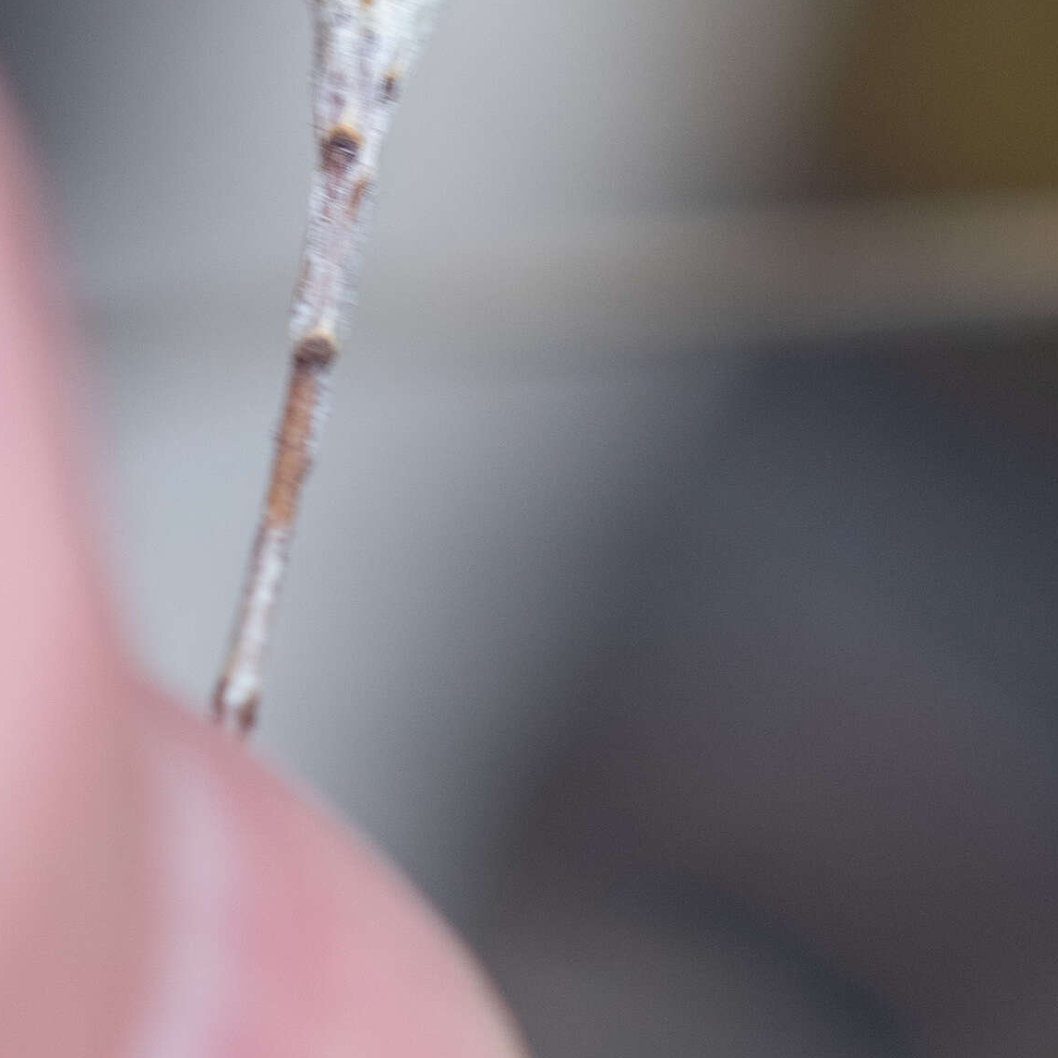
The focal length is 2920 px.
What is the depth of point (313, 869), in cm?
5.7
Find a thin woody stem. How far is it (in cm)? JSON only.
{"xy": [308, 331], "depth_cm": 4.5}
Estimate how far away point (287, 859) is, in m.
0.057
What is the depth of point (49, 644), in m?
0.045
